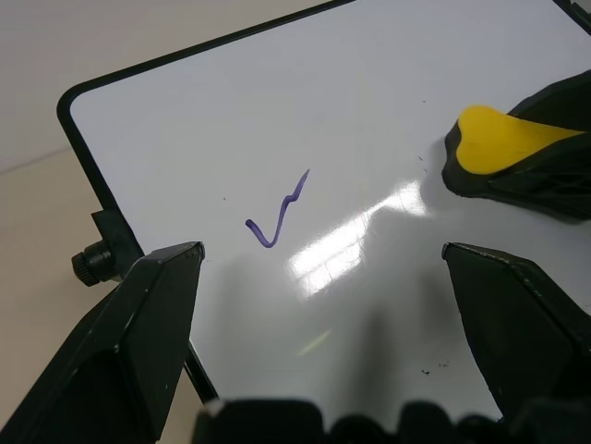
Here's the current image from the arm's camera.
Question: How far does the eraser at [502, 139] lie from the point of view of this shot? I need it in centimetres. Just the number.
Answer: 14.1

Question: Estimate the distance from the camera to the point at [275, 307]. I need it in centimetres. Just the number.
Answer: 12.2

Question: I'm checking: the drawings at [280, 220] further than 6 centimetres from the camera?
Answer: Yep

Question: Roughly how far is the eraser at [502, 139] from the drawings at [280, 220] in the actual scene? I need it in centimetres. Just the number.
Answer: 9.3

